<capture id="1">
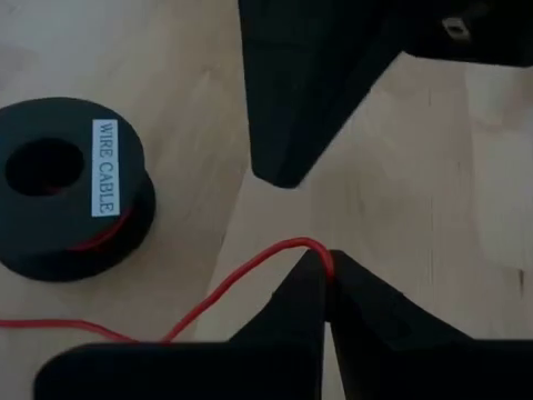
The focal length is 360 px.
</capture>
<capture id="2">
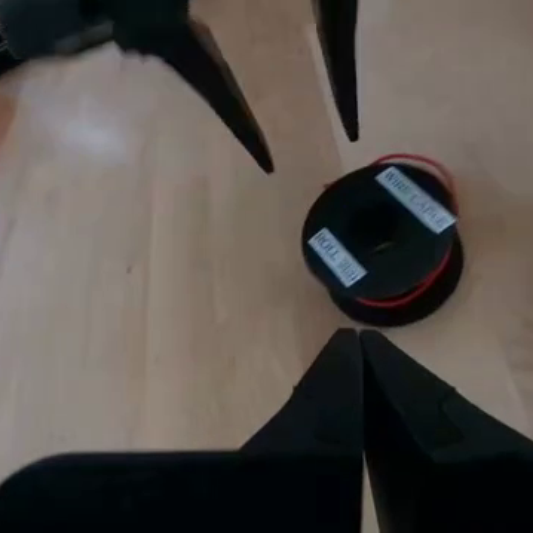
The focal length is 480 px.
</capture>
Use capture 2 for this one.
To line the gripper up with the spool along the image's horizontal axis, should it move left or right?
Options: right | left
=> right
